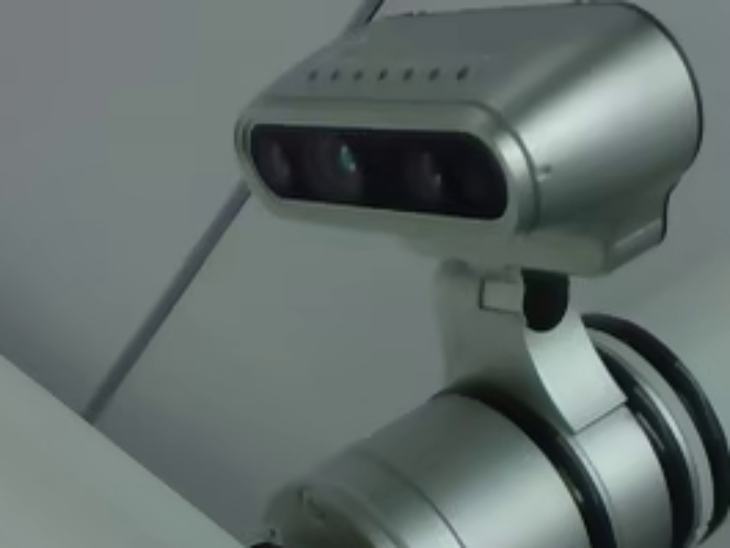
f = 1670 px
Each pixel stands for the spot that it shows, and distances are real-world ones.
How far would I have to move to get from point [279, 326] to point [511, 334] in a straight line? -> They're about 17.9 inches apart.
How far from point [205, 508] is point [158, 530]? -> Best guess: 3.9 inches.
Is point [279, 326] nearer than 80 inches to the camera or not? True or false? -> True
